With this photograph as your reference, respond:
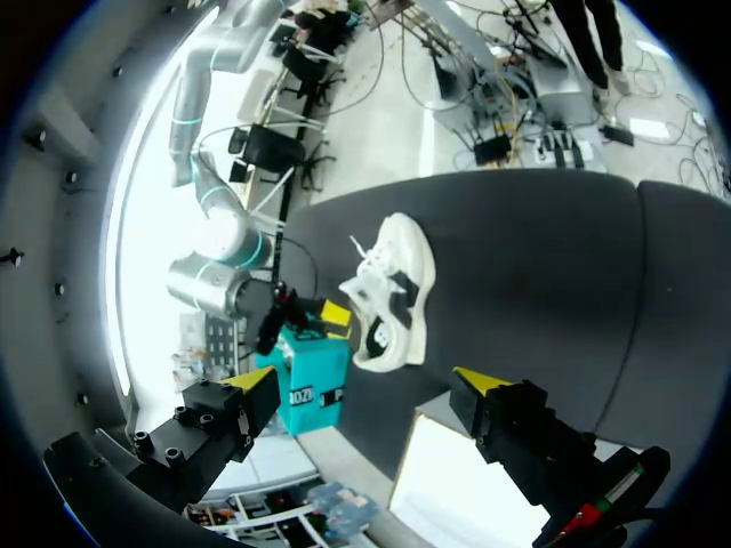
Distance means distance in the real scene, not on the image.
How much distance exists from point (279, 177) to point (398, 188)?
2.367 m

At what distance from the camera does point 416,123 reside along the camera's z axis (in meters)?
1.459

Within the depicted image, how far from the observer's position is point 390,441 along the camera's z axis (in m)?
0.473

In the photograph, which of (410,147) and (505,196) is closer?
(505,196)

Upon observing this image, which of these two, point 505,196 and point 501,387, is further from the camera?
point 505,196

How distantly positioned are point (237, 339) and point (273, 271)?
1.100 m

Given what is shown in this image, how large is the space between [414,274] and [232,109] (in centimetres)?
373.8

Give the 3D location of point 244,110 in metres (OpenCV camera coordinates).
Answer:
(-1.769, -2.475, 2.507)

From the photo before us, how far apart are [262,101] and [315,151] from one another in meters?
1.480

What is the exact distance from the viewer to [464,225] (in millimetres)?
373

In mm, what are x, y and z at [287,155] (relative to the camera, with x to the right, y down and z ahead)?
(-808, -1266, 2110)

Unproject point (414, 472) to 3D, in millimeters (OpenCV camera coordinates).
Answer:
(76, 311, 296)

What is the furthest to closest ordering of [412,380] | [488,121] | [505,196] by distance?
[488,121]
[412,380]
[505,196]

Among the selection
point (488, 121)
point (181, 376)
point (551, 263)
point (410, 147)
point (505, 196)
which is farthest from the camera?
point (181, 376)

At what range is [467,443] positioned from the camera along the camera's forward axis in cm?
23.3

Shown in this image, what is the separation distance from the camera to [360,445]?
559 millimetres

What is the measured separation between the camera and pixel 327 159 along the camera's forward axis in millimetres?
2431

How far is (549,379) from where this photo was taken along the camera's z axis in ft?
0.794

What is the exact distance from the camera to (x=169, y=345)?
238.2cm

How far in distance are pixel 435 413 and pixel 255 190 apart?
3.418 m

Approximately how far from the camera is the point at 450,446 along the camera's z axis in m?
0.252

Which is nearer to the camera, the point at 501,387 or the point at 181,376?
the point at 501,387

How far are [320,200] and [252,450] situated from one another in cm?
332.0
